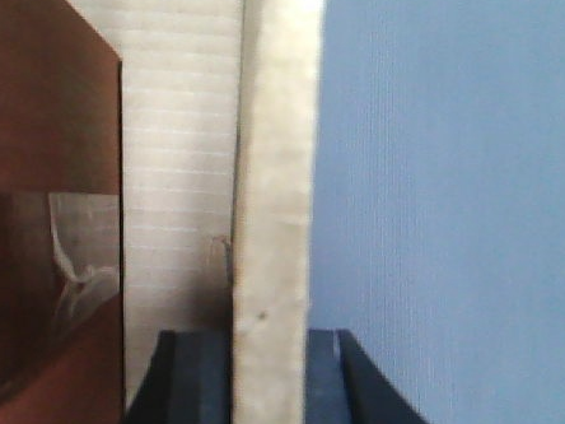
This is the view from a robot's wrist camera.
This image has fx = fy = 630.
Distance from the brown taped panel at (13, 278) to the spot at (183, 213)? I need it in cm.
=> 13.0 centimeters
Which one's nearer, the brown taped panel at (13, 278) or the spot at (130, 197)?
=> the brown taped panel at (13, 278)
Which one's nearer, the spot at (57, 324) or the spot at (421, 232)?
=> the spot at (57, 324)
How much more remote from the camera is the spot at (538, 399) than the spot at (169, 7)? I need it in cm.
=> 13.2 centimeters
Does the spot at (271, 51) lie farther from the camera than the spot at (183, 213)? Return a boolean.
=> false
